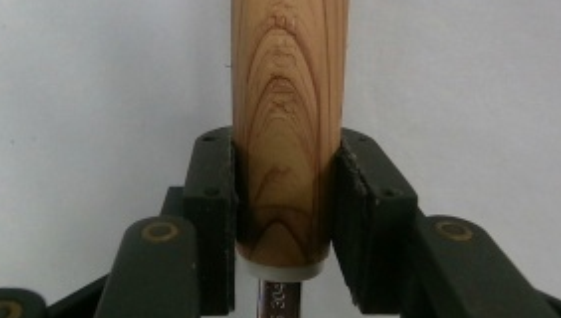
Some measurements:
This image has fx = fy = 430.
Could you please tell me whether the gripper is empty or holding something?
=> The gripper is holding a wooden handle.
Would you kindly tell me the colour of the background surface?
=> Pale grey or off-white
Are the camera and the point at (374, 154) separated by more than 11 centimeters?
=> no
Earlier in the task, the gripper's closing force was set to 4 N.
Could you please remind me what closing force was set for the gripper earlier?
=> 4 N
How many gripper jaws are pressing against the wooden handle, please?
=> There are two jaws pressing against it.
